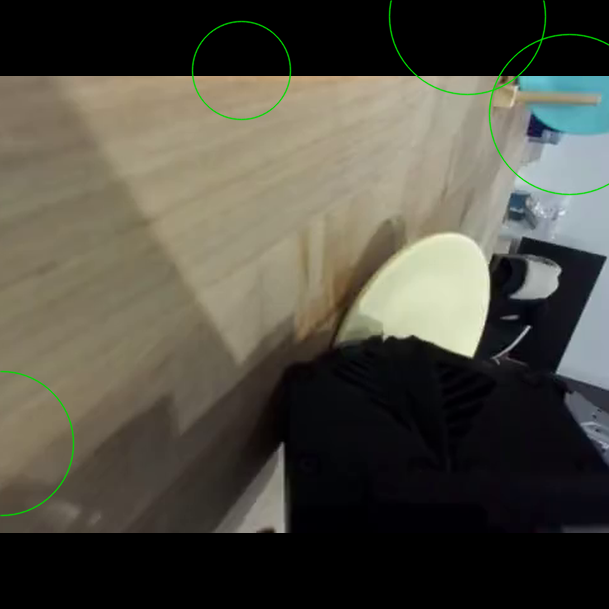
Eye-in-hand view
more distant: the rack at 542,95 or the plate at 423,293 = the rack
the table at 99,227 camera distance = 6.9 cm
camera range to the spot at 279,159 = 11.0 cm
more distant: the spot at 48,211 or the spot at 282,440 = the spot at 282,440
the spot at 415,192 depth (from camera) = 24.2 cm
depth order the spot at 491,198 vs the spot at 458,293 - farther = the spot at 491,198
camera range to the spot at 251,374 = 13.2 cm
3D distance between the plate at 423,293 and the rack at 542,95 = 26.3 cm
